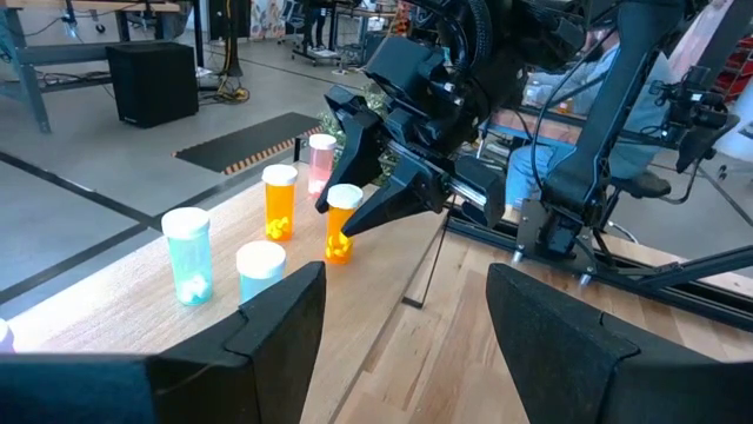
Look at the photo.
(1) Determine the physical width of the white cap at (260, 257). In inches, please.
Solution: about 1.0 inches
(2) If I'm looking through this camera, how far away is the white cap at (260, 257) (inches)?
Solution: about 8.4 inches
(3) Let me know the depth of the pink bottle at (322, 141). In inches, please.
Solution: about 15.2 inches
